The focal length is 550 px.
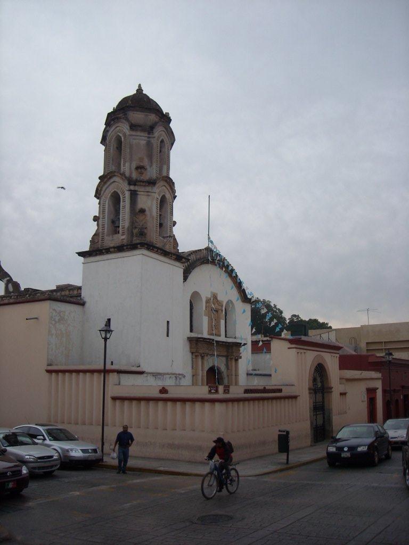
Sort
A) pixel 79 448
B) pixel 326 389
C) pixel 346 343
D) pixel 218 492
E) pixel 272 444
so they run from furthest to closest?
pixel 346 343
pixel 326 389
pixel 272 444
pixel 79 448
pixel 218 492

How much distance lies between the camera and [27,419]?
2252 cm

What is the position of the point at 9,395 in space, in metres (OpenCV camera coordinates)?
(-8.30, 5.26, 23.25)

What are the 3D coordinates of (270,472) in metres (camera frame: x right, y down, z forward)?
(1.95, 5.90, 16.05)

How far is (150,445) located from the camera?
18984 mm

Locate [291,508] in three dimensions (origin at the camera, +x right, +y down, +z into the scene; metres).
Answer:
(1.71, 4.66, 10.78)

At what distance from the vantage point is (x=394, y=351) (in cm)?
5828

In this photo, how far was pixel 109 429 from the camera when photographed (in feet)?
65.8

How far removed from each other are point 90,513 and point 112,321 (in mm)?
13712

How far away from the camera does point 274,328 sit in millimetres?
77688

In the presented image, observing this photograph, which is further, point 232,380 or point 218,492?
point 232,380

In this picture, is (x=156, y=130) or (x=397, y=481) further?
(x=156, y=130)

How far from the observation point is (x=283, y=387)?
2233cm

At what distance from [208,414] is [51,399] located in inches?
296

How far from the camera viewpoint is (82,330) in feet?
81.4

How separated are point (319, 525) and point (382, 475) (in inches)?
268

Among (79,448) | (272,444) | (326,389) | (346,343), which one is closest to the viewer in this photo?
(79,448)

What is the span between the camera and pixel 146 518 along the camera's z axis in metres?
10.2

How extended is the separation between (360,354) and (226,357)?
12.0 m

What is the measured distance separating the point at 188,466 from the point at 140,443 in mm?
2946

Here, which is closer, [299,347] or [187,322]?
[299,347]

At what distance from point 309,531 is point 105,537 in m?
3.33

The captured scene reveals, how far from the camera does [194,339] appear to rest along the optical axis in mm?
26812
